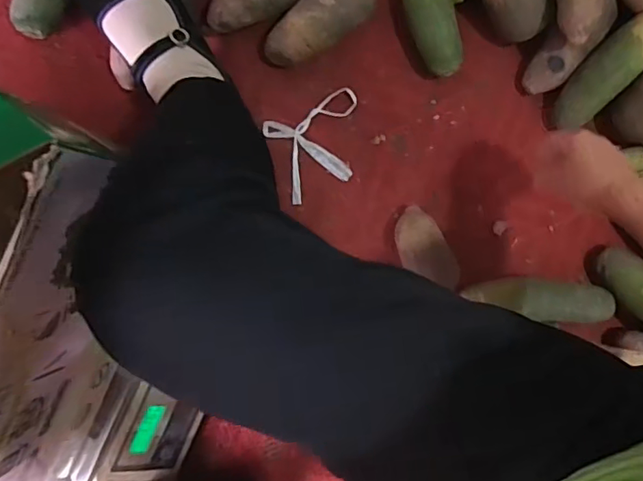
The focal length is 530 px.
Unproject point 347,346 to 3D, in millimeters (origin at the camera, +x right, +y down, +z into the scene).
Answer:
(19, 70, 357)

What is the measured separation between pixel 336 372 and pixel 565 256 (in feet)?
1.416

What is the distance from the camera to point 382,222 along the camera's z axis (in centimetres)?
67.1

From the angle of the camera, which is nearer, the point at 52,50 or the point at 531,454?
the point at 531,454

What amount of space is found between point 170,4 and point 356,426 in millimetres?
478

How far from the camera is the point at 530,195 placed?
0.655 m

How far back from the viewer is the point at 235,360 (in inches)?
12.60

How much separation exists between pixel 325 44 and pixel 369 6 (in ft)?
0.241

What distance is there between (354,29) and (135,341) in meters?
0.496

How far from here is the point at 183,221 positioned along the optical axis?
0.285 m

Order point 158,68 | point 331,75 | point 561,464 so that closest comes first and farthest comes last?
point 561,464, point 158,68, point 331,75

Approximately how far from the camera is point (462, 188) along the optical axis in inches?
26.17

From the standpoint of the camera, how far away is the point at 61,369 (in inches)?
17.97

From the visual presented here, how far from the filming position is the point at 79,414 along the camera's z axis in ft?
1.812

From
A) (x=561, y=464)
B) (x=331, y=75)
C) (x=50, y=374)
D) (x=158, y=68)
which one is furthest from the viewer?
(x=331, y=75)

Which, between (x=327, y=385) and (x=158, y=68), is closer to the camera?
(x=327, y=385)

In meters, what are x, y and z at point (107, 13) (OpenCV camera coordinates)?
(-0.223, -0.242, 0.569)

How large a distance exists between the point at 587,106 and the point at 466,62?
0.162 metres

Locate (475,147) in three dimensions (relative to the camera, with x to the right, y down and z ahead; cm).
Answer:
(20.2, -12.3, 66.4)

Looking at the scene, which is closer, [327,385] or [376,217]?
[327,385]

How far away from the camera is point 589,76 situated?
579mm

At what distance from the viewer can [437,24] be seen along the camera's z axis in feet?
1.974

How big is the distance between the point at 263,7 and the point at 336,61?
0.107m
